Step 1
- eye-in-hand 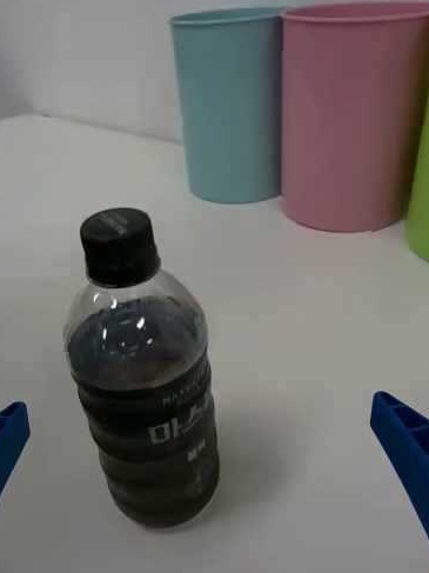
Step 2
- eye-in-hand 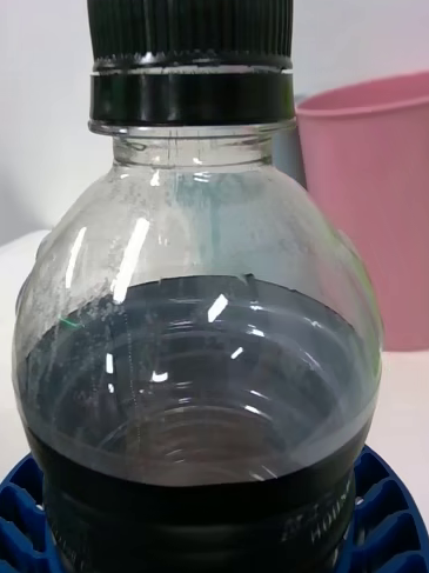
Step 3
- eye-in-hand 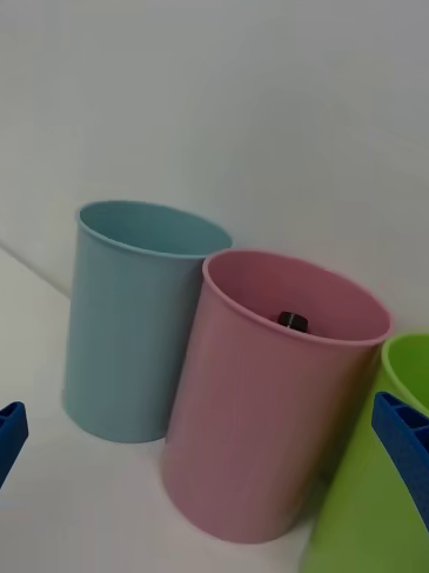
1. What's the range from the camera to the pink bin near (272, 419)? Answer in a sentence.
In camera coordinates, the pink bin near (272, 419) has a depth of 36.7 centimeters.
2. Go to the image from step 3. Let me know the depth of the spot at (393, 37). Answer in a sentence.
Relative to the camera, the spot at (393, 37) sits at a depth of 39.8 centimeters.
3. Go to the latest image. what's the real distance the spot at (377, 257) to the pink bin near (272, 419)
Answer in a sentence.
Between the spot at (377, 257) and the pink bin near (272, 419), the distance is 19.0 centimeters.
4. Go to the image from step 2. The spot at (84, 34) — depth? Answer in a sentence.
From where the picture was taken, the spot at (84, 34) is about 71.4 centimeters away.
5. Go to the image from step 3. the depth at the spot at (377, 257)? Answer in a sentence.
The distance from the camera to the spot at (377, 257) is 44.6 centimeters.
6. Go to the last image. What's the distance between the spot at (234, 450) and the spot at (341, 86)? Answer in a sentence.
Measured in 3D, the distance from the spot at (234, 450) to the spot at (341, 86) is 34.2 centimeters.
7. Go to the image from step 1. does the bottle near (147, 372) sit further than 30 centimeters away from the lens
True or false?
false
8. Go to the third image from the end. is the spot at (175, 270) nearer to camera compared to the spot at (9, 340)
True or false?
false
